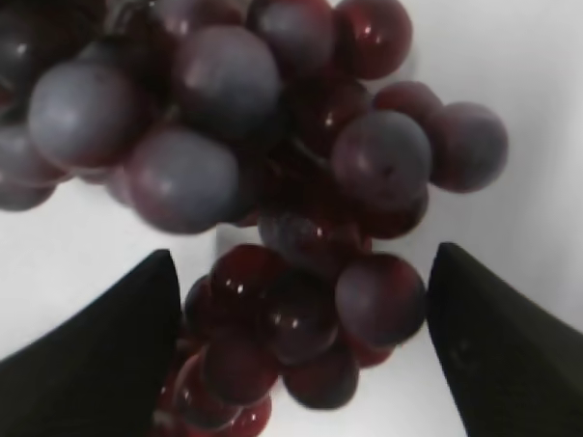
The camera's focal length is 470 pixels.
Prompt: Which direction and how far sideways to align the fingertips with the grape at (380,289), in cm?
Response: right 1.2 centimetres

